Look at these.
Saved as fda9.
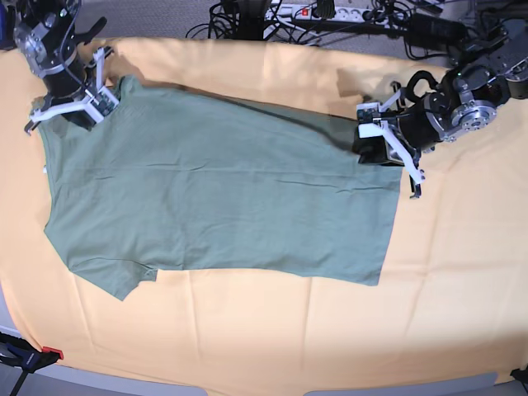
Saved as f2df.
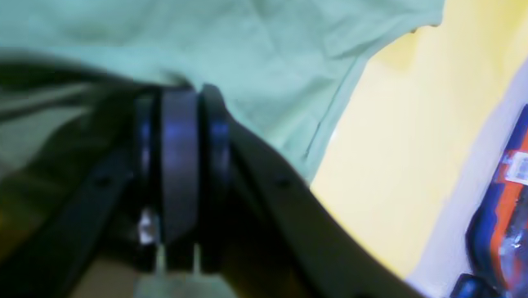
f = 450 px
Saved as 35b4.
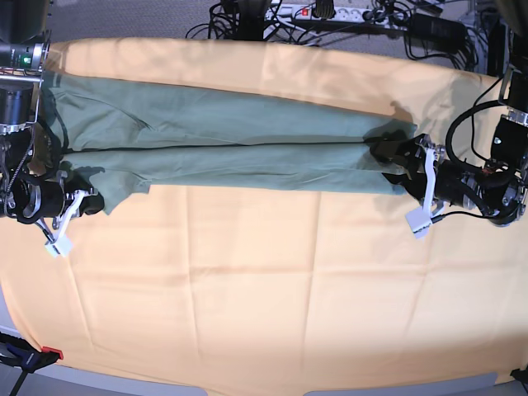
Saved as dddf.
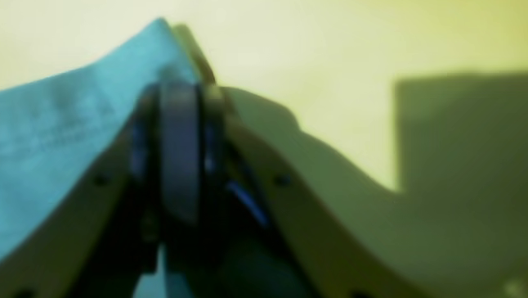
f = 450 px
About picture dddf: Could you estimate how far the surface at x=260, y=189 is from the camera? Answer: Around 86 millimetres.
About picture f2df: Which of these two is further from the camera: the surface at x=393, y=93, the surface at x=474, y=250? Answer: The surface at x=474, y=250 sits farther back.
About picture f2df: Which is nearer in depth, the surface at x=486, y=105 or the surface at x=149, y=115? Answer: The surface at x=149, y=115 is closer to the camera.
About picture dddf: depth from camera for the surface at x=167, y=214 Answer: 92 millimetres, roughly.
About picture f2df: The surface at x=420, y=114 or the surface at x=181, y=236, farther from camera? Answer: The farther one is the surface at x=420, y=114.
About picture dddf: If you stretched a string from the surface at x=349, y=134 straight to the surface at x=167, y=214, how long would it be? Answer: Around 58 millimetres.
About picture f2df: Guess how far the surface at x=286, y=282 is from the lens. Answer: About 71 millimetres.
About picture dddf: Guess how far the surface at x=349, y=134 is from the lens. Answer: Depth: 128 millimetres.
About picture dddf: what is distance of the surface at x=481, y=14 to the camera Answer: Its depth is about 119 millimetres.
